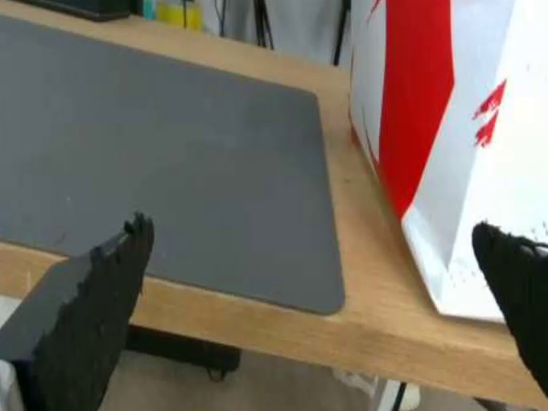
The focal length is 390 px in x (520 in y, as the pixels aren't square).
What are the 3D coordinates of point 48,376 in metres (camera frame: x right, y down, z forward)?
(-0.045, 0.025, 0.076)

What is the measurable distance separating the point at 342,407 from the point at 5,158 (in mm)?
1121

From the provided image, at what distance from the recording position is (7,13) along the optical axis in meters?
0.572

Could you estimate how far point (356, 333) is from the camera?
0.610ft

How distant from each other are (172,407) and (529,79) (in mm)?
1095

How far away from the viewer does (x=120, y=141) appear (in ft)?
1.013

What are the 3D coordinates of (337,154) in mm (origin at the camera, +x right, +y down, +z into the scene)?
(62, -37, 381)

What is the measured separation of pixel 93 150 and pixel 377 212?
8.28 inches

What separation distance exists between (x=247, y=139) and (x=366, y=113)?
11.9 centimetres

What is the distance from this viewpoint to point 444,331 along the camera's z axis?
0.190 m

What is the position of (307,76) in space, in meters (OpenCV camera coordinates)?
(0.054, -0.158, 0.641)

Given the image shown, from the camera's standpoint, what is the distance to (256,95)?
48.1cm

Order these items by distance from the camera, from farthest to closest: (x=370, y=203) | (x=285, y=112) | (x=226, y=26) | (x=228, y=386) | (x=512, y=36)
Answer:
(x=226, y=26) > (x=228, y=386) > (x=285, y=112) > (x=370, y=203) > (x=512, y=36)

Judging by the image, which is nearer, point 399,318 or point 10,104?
point 399,318

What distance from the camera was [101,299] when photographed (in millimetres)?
97

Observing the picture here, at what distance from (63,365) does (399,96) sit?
0.203 metres

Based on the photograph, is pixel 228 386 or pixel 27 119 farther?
pixel 228 386

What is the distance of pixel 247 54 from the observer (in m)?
0.682

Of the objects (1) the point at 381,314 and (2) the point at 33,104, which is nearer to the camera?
(1) the point at 381,314

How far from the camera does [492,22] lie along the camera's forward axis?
0.176 meters

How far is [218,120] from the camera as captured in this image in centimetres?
38.7

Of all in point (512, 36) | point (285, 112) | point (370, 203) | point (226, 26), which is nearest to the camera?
point (512, 36)

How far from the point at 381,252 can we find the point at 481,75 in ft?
0.320
